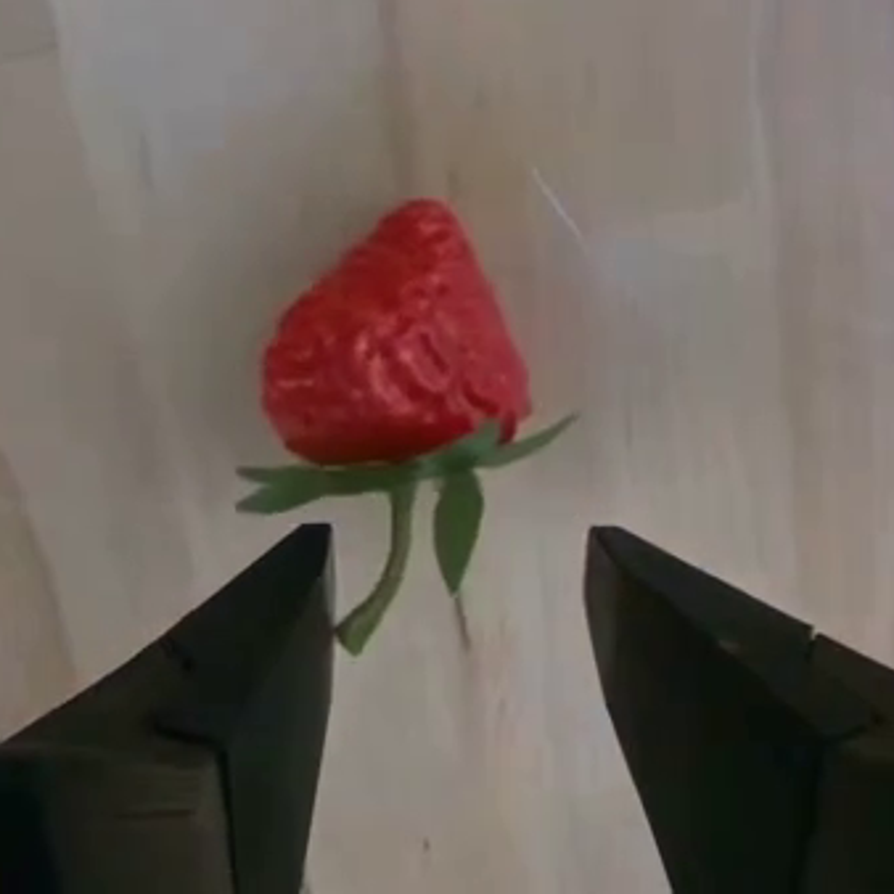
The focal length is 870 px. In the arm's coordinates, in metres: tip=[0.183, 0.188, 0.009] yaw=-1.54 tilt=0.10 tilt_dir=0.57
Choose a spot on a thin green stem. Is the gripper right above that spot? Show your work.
Thin green stem: pixel (379, 604)
Where the gripper would land: (477, 501)
Offset right in the picture ≈ -0.015 m
Offset up in the picture ≈ -0.019 m
Picture right, in the arm's axes = (cos(yaw), sin(yaw)) = (cos(-1.54), sin(-1.54)) = (0.031, -1.000)
Picture up, in the arm's axes = (-sin(yaw), cos(yaw)) = (1.000, 0.031)
Move = offset right × picture right + offset up × picture up = -0.015 × (0.031, -1.000) + (-0.019) × (1.000, 0.031) = (-0.019, 0.014) m
Goal = tip + move = (0.183, 0.188) + (-0.019, 0.014) = (0.164, 0.202) m
Length of the move = √((-0.019)² + 0.014²) = 0.024 m
Lined up (within 0.02 m)? 0.024 ≥ 0.02, so no
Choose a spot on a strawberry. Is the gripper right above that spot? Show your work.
Strawberry: pixel (395, 374)
Where the gripper would land: (477, 501)
Offset right in the picture ≈ -0.010 m
Offset up in the picture ≈ 0.024 m
Picture right, in the arm's axes = (cos(yaw), sin(yaw)) = (cos(-1.54), sin(-1.54)) = (0.031, -1.000)
Picture up, in the arm's axes = (-sin(yaw), cos(yaw)) = (1.000, 0.031)
Move = offset right × picture right + offset up × picture up = -0.010 × (0.031, -1.000) + 0.024 × (1.000, 0.031) = (0.024, 0.011) m
Goal = tip + move = (0.183, 0.188) + (0.024, 0.011) = (0.207, 0.199) m
Length of the move = √(0.024² + 0.011²) = 0.026 m
Lined up (within 0.02 m)? 0.026 ≥ 0.02, so no
